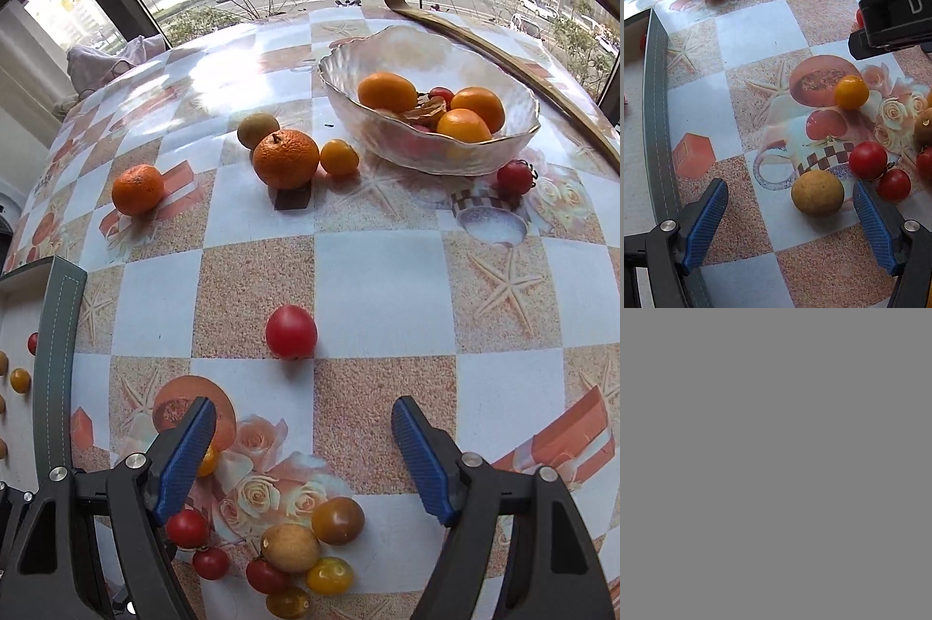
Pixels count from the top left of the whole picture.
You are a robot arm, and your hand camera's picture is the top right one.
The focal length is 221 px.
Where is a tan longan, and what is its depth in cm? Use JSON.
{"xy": [817, 191], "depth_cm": 10.6}
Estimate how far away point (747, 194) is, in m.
0.126
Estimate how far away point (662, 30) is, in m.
0.155
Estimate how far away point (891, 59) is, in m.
0.159
